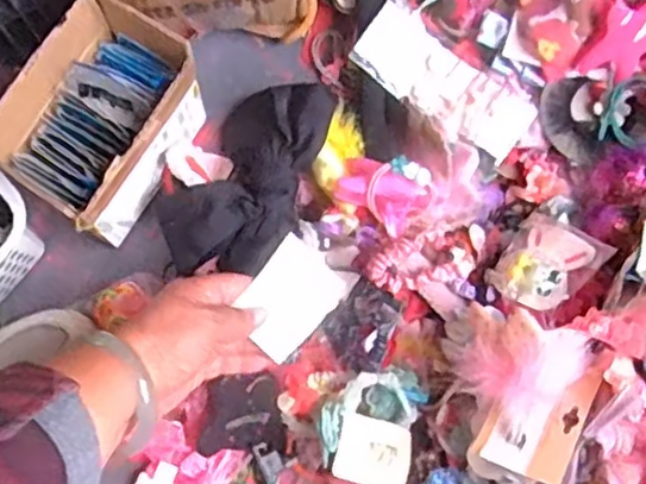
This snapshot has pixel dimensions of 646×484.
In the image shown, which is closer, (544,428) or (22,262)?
(544,428)

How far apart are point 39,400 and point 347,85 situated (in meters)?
0.380

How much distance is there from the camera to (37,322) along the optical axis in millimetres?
569

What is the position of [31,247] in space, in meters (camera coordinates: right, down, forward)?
(-0.228, 0.005, 0.594)

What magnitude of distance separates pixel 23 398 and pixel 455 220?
1.199 ft

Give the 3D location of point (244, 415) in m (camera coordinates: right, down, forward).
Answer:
(-0.057, 0.126, 0.553)

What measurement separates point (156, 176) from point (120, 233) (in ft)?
0.172

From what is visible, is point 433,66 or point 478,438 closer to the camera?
point 478,438

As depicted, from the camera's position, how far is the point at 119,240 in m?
0.594

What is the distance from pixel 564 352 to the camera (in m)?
0.510

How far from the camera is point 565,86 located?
608 millimetres

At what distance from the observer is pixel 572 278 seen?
54.1 cm

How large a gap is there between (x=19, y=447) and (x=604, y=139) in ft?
1.536

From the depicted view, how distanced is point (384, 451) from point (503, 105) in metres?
0.285

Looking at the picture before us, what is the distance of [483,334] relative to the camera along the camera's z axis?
1.697 ft

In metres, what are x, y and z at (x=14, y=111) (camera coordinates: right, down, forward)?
(-0.208, -0.088, 0.512)

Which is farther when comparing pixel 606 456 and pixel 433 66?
pixel 433 66

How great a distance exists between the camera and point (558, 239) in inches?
22.23

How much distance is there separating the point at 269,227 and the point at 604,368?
258 mm

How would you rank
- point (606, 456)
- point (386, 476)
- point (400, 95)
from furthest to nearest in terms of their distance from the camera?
1. point (400, 95)
2. point (386, 476)
3. point (606, 456)

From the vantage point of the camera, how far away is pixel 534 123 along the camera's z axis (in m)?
0.610

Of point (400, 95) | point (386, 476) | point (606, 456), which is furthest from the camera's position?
point (400, 95)

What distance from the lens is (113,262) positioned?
0.603 meters
